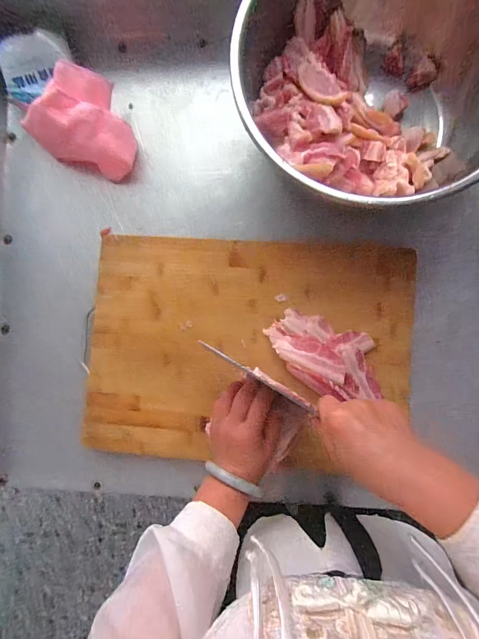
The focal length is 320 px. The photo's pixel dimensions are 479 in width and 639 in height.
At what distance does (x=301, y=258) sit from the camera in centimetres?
45.1

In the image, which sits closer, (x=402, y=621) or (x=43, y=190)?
(x=402, y=621)

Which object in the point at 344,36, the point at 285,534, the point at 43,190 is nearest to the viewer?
the point at 285,534

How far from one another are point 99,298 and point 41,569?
1317 mm

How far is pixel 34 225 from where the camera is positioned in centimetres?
50.3

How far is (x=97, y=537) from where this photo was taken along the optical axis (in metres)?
1.203

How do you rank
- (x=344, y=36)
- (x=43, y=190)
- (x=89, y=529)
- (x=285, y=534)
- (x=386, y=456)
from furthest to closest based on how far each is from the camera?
(x=89, y=529) → (x=43, y=190) → (x=344, y=36) → (x=285, y=534) → (x=386, y=456)

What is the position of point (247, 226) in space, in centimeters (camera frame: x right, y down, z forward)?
(1.2, -13.9, 48.4)

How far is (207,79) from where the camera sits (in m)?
0.497

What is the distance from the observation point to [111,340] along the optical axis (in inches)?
18.13

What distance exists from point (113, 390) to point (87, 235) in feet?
0.787

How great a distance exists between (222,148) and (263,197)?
0.313 ft

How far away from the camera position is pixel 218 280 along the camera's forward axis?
1.491 feet

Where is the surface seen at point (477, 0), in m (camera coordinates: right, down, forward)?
(0.294, -0.394, 0.400)

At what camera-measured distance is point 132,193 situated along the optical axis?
19.60 inches

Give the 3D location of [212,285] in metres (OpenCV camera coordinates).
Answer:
(-0.037, -0.048, 0.456)

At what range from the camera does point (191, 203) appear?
487 millimetres

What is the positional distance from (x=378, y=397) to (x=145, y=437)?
0.329 meters

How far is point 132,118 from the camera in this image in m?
0.498

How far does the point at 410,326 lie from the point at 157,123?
0.474m

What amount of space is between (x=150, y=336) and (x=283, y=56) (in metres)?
0.427

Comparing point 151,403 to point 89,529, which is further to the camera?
point 89,529

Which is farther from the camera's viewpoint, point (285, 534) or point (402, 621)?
point (285, 534)
